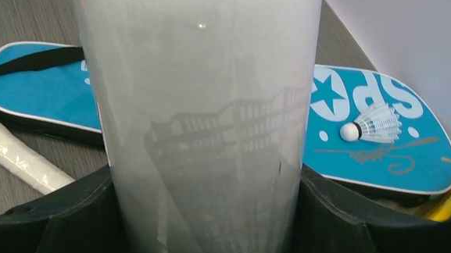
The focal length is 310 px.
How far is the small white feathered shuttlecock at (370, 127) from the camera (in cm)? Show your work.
True size: about 5.4 cm
Endpoints: (370, 105), (370, 140)
Size in the image = 140 - 105 = 35 px
Distance = focal length * true size / size in the image = 310 * 5.4 / 35 = 47.8 cm
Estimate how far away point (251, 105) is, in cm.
7.0
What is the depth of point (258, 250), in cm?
9.3
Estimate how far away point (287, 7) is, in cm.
6.5
